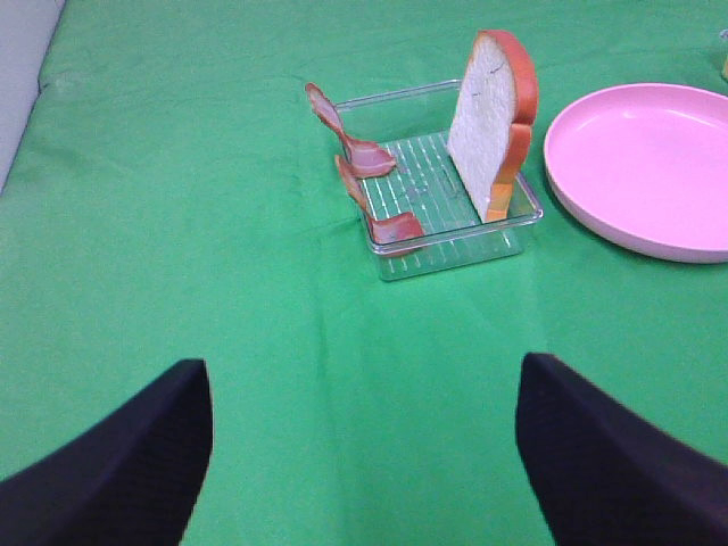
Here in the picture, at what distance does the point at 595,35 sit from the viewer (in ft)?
2.175

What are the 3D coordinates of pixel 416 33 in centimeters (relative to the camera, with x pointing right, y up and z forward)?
(6.8, 26.6, 69.8)

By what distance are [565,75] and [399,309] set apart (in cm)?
35.6

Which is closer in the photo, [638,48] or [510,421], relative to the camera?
[510,421]

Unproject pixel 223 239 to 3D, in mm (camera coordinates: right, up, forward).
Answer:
(-121, 8, 492)

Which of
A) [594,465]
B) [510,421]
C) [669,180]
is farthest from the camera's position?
[669,180]

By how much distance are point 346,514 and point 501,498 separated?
0.093 meters

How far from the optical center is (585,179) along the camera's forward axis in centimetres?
49.5

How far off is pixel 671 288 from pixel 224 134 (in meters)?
0.438

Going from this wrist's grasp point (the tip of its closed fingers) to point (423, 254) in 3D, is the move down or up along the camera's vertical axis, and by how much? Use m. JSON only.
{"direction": "up", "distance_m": 0.027}

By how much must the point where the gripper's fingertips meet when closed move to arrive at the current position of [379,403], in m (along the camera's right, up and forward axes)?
(0.012, -0.074, 0.261)

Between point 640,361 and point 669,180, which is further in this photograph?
point 669,180

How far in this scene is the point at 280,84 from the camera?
0.646 meters

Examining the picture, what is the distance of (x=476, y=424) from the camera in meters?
0.367

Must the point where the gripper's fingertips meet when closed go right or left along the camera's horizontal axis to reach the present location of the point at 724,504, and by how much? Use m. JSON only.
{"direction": "right", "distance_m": 0.043}

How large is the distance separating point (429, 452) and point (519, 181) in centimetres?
21.9

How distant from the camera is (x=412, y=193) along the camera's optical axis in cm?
51.1

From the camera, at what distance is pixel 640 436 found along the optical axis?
84 millimetres

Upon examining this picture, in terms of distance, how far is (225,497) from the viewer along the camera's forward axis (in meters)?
0.349

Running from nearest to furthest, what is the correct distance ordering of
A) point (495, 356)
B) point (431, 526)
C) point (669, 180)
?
1. point (431, 526)
2. point (495, 356)
3. point (669, 180)

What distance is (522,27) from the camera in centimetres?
68.9

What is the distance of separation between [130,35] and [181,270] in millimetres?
430

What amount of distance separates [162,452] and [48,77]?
732 millimetres

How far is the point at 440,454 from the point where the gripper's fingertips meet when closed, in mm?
261

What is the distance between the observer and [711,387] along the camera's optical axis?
373 mm

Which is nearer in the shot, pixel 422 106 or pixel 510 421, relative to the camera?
pixel 510 421

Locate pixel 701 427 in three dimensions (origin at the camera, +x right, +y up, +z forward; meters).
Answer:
(0.214, -0.113, 0.356)
